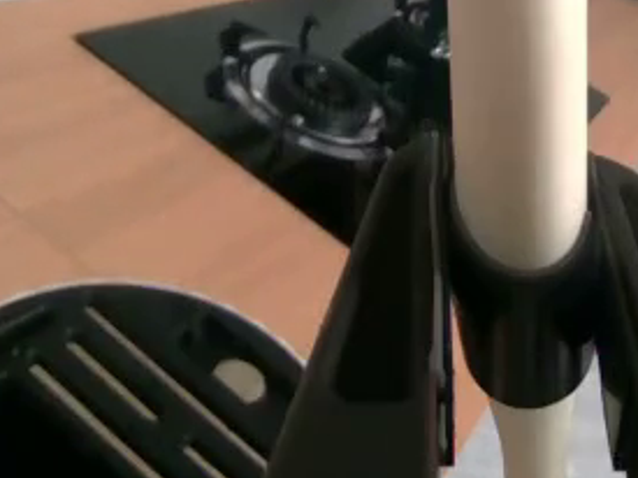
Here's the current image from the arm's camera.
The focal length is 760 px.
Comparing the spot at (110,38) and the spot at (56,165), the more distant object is the spot at (110,38).
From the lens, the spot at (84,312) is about 265 millimeters away.
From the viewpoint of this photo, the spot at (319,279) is 618 millimeters away.
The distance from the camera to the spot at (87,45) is 701 millimeters.
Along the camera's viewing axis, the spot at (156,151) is 655 millimeters out.
